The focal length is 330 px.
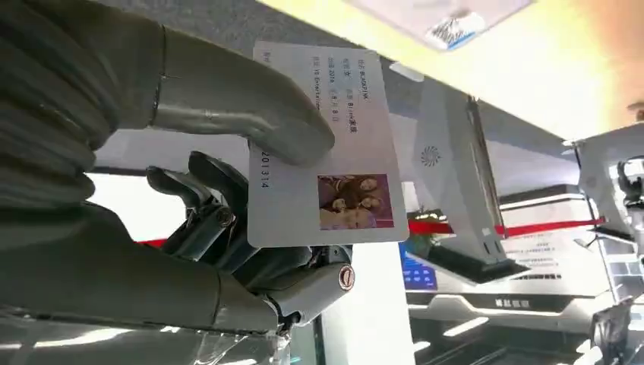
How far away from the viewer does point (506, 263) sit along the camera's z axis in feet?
4.036
